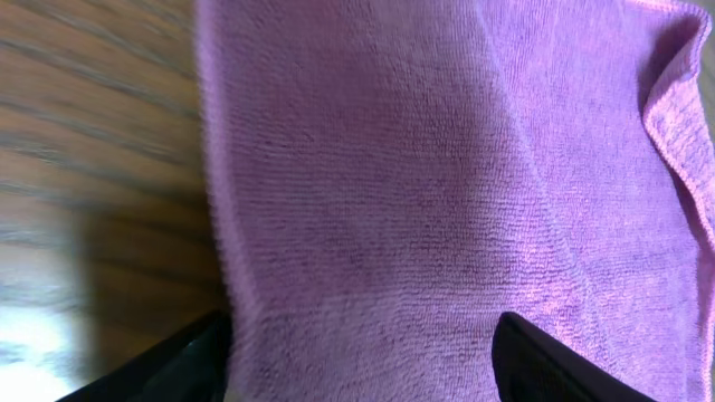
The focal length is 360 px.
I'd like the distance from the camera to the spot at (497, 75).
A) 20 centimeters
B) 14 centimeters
B
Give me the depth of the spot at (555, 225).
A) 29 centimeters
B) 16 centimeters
B
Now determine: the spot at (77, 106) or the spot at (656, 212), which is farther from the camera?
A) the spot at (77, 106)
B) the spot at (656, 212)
B
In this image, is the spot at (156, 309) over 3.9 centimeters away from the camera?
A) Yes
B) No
A
